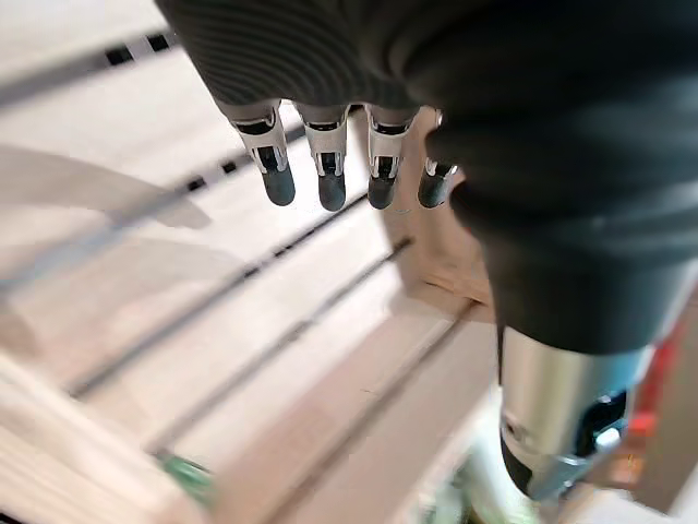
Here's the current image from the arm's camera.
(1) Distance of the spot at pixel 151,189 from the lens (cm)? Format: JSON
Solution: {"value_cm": 18.7}
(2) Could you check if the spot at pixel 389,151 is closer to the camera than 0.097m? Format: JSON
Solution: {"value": false}
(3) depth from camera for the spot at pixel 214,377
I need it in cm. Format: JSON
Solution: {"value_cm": 24.6}
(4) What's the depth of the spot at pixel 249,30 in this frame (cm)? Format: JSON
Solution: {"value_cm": 6.1}
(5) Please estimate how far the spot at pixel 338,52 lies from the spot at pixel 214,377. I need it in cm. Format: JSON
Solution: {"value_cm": 23.6}
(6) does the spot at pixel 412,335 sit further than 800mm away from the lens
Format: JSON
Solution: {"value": false}
